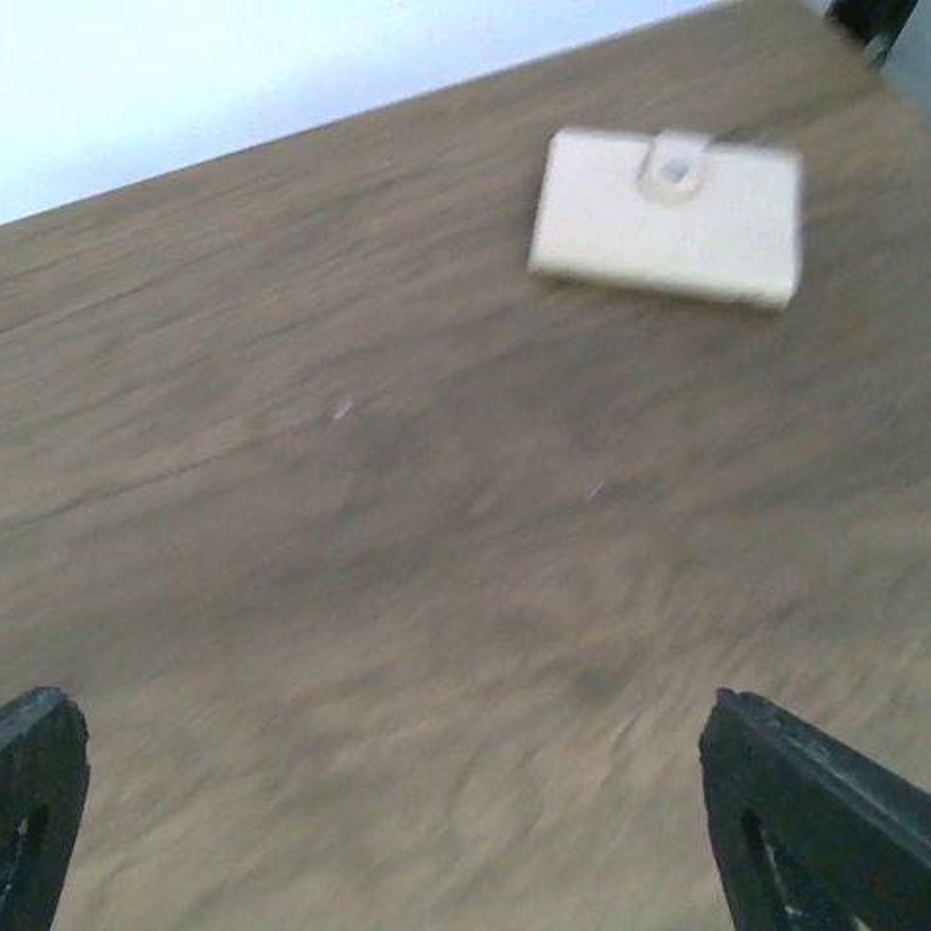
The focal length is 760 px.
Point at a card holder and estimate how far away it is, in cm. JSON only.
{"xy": [668, 218], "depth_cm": 32.0}
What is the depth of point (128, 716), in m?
0.27
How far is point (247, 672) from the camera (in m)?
0.27
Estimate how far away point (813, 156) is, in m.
0.35
